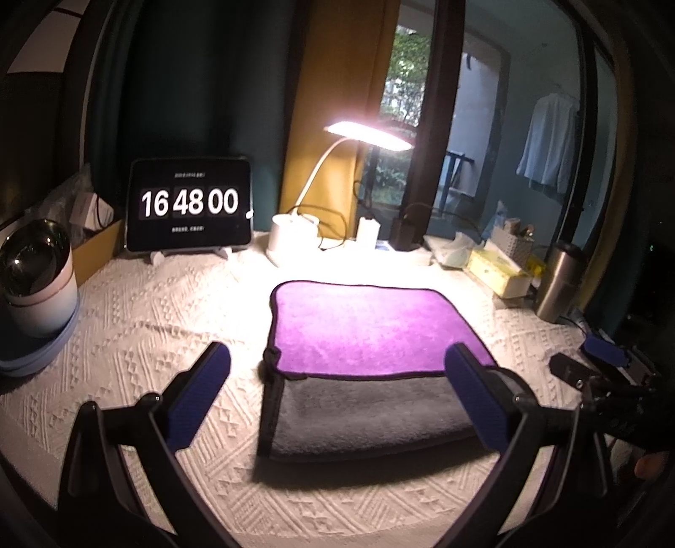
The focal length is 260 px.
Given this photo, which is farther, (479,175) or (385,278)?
(479,175)

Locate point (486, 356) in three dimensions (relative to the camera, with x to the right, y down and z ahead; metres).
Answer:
(0.211, 0.118, 0.304)

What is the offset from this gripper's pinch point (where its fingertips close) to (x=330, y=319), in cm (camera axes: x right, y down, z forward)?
(-0.7, 2.8, 20.8)

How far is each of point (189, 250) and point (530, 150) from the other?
87.59 inches

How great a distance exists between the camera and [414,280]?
493mm

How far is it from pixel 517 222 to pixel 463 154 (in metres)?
2.173

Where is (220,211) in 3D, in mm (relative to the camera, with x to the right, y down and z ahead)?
(-216, -113, 438)

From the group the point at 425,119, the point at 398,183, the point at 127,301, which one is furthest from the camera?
the point at 398,183

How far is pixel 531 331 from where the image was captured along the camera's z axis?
1.224 feet

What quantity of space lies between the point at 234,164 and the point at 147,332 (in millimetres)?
352

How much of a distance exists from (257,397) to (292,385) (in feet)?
0.118

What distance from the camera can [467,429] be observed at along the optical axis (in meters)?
0.184

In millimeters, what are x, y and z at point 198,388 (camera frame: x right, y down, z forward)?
(-51, 44, 80)

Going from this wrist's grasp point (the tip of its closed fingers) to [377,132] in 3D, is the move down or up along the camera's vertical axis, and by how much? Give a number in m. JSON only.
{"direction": "up", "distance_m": 0.215}

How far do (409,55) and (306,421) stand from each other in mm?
874

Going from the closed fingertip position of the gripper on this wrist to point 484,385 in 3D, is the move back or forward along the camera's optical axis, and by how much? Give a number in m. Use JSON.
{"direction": "back", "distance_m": 0.056}

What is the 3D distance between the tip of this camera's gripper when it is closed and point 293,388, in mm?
126

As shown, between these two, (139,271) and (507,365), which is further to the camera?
(139,271)

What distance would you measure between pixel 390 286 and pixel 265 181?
32.5 centimetres

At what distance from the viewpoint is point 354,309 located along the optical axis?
0.368 metres

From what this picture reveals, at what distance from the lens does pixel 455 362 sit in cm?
9.9

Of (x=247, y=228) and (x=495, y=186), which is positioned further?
(x=495, y=186)

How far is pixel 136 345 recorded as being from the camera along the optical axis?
21.9cm

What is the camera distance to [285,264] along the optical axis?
444 mm

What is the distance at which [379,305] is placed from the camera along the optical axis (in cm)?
38.8

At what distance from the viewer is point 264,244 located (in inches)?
20.24

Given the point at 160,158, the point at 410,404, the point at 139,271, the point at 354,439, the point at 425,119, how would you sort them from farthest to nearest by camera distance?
the point at 425,119, the point at 160,158, the point at 139,271, the point at 410,404, the point at 354,439
